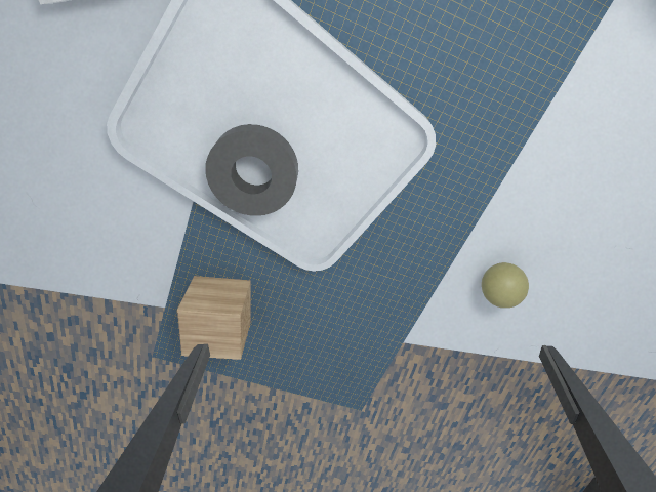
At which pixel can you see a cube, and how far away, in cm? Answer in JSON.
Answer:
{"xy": [215, 316], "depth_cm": 40.1}

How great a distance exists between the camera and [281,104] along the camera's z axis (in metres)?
0.357

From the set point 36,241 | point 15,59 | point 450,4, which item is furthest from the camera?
point 36,241

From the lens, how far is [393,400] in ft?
5.382

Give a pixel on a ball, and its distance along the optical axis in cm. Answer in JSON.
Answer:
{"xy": [504, 285], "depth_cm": 39.9}

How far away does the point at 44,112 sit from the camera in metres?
0.372

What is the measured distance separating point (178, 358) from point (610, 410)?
1.756m

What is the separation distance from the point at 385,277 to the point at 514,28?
23.6 cm

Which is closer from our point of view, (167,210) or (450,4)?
(450,4)

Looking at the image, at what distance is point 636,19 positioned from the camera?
322 millimetres

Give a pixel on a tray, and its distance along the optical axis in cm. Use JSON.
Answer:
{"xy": [281, 91], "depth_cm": 35.3}

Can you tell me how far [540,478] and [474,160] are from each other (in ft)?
6.510

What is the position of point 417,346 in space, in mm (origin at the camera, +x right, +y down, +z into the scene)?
(302, 338, 1508)

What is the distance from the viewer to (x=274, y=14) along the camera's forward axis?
32.6cm

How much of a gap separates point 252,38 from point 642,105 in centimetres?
31.0

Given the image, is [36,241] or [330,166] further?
[36,241]

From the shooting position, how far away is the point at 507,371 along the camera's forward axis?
1.559 meters

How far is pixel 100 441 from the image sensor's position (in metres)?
1.774

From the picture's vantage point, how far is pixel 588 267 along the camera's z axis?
431 millimetres

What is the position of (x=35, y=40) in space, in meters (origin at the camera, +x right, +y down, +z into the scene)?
(-0.210, -0.148, 0.346)
